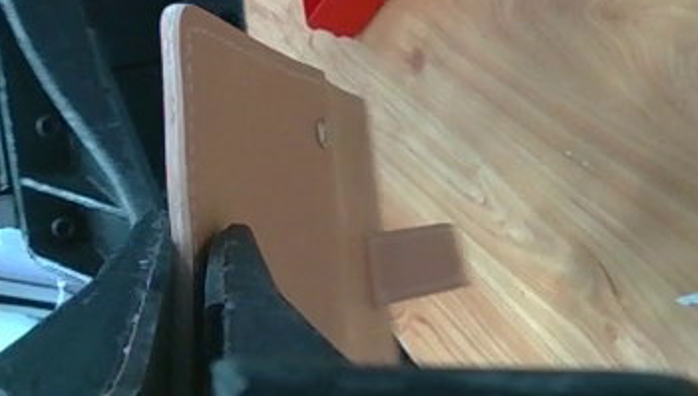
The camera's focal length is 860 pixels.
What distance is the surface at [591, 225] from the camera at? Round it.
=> 0.32 m
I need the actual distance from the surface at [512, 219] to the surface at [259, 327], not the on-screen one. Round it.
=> 0.28 m
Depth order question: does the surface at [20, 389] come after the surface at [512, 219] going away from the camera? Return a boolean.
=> false
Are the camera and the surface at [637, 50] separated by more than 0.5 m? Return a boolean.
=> false
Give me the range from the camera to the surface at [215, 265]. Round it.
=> 0.11 m
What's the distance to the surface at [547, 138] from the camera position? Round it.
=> 0.35 m
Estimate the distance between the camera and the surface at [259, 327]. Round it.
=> 0.09 m
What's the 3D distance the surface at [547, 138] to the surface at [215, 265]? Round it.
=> 0.26 m
